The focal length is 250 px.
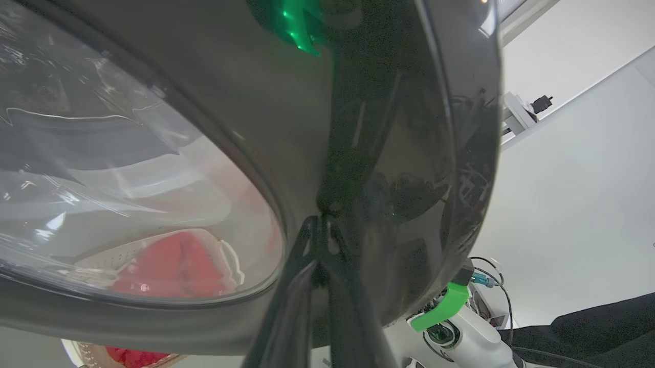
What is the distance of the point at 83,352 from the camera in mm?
339

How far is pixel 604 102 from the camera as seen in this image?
107.7 cm
